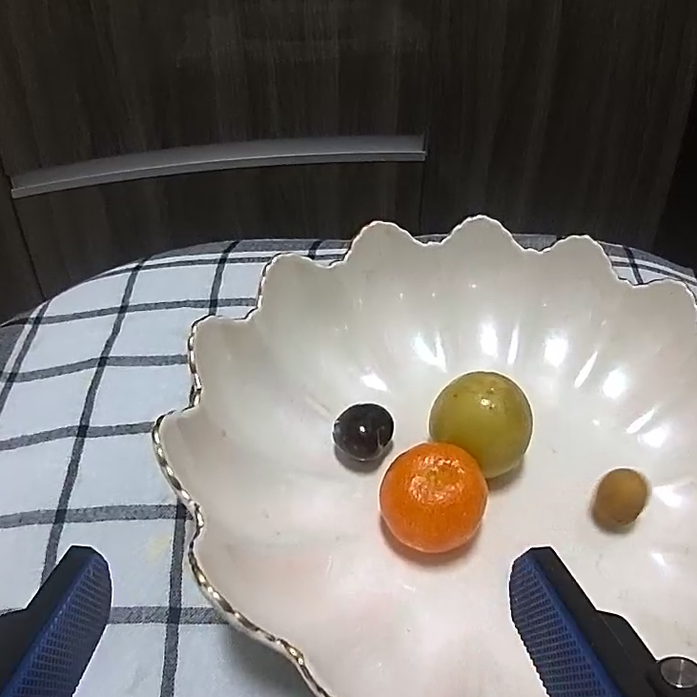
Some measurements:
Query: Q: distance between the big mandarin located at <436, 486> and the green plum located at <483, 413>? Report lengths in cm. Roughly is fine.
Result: 4
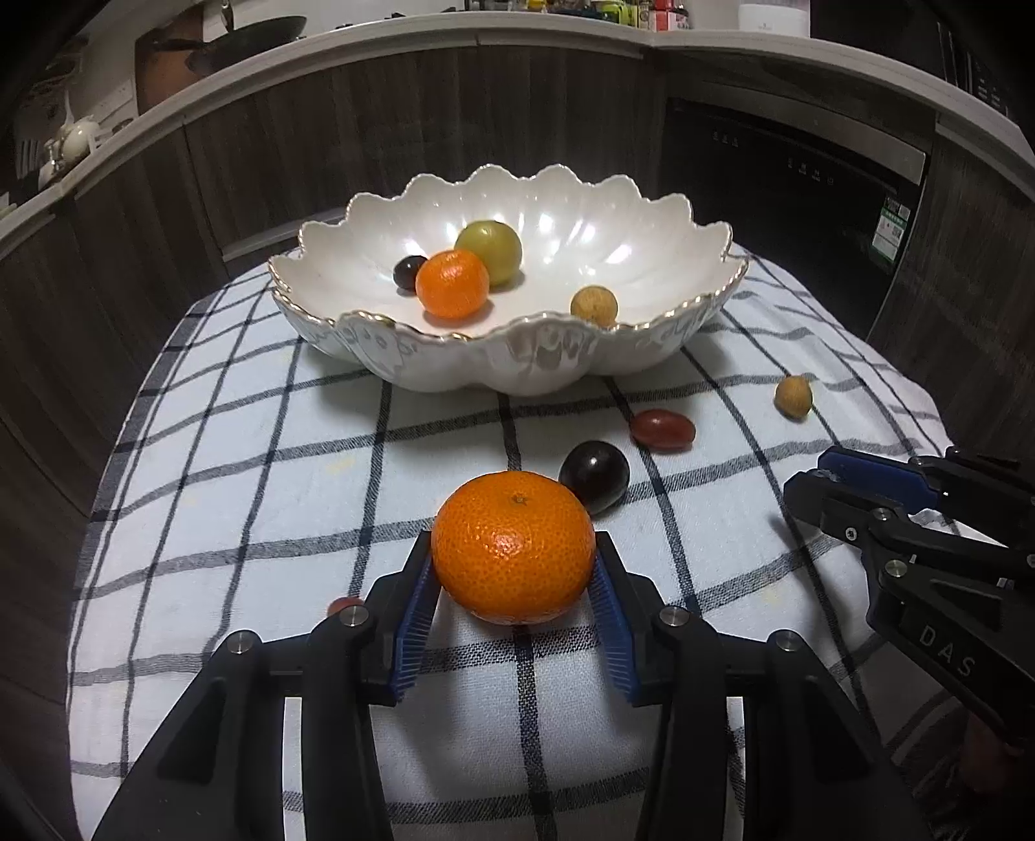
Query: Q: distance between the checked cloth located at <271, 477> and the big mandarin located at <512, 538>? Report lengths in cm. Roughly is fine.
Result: 13
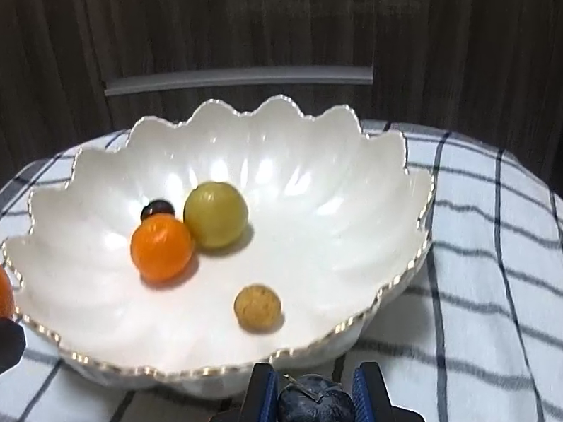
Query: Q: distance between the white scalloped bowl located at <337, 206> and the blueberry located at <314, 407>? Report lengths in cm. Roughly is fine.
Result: 23
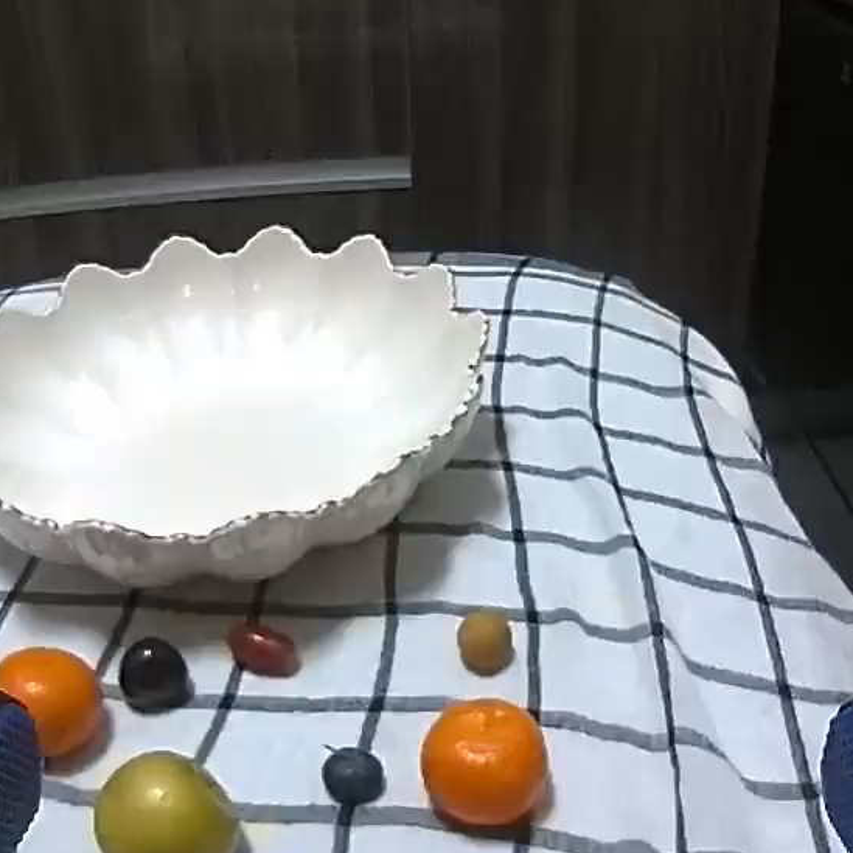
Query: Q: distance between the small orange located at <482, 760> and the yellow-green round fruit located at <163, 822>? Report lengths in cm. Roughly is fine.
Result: 10
